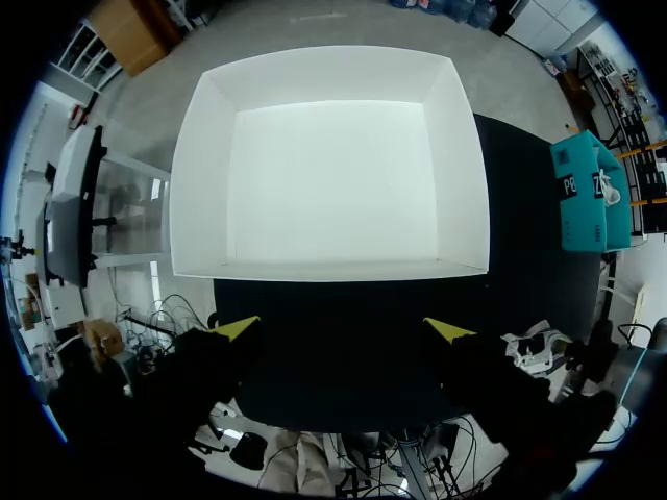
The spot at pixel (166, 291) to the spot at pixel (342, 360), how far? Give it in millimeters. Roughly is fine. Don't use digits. One thousand four hundred fifty-four millimetres.
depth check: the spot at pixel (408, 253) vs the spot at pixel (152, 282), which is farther The spot at pixel (152, 282).
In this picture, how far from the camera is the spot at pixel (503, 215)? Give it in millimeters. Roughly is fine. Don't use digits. Three hundred forty-six millimetres.
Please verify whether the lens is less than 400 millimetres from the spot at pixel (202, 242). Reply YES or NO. YES.
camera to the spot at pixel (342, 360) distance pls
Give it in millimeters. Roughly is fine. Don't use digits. Three hundred fifty-six millimetres.
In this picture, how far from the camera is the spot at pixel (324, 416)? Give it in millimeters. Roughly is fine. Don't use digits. Three hundred sixty-one millimetres.
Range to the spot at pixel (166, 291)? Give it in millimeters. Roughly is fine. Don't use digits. One thousand one hundred sixty-two millimetres.
